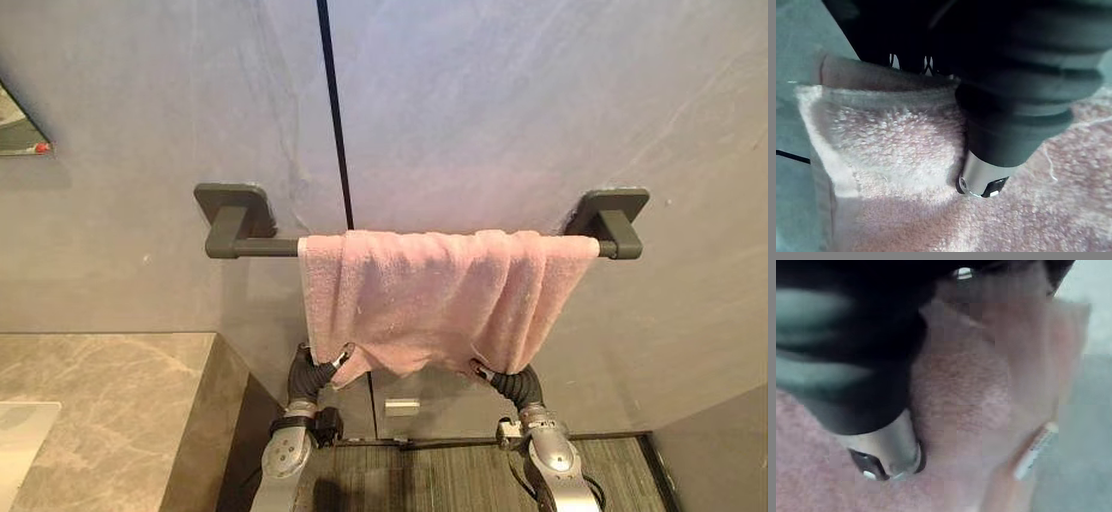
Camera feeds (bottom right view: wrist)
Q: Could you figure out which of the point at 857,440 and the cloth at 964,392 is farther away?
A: the cloth at 964,392
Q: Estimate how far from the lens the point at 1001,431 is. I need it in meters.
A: ~0.107 meters
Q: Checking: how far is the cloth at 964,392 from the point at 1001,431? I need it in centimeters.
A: ~2.9 centimeters
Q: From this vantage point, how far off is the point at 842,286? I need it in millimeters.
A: ~43 millimeters
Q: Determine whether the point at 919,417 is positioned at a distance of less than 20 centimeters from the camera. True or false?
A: true
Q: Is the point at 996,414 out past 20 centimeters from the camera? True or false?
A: false
